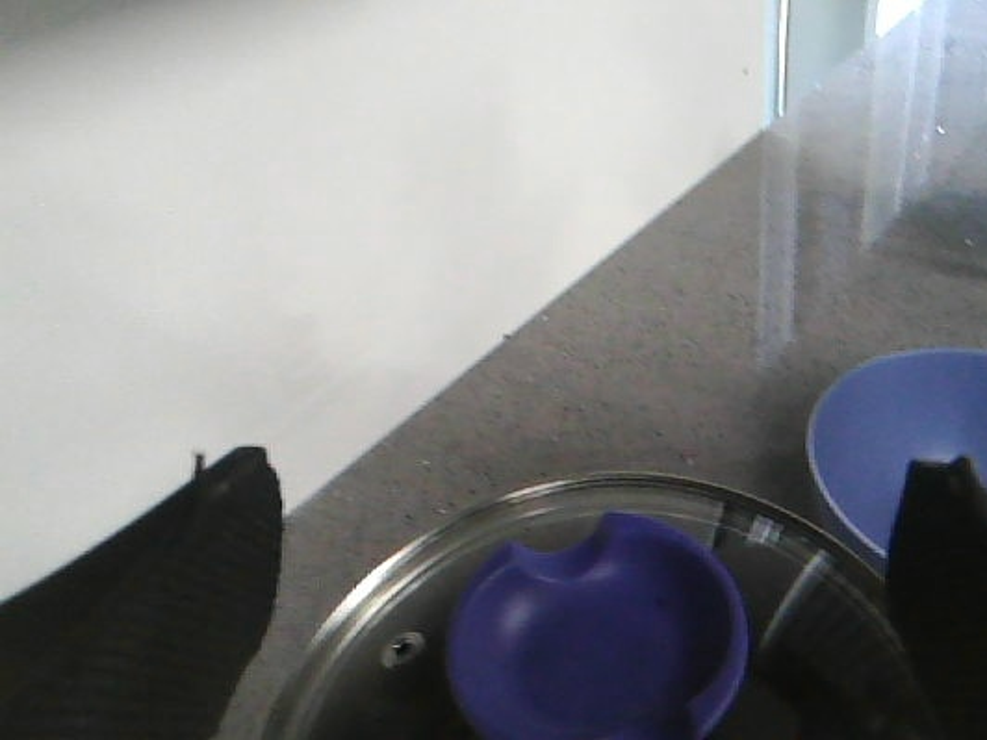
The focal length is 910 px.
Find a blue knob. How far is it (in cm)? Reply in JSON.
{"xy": [598, 631], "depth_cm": 19.4}
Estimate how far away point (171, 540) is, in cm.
8.5
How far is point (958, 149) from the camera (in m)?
0.757
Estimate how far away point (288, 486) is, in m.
0.457
